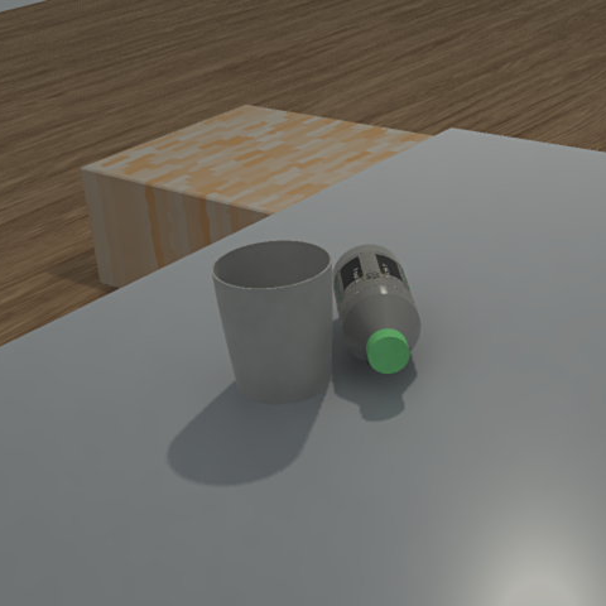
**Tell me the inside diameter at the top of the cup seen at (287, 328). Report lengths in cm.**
~8 centimetres

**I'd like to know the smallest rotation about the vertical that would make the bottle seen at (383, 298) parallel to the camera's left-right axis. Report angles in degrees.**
~87 degrees

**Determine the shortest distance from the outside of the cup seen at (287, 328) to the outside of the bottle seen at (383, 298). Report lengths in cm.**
~1 centimetre

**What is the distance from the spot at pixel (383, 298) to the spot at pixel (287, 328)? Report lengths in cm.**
~9 centimetres

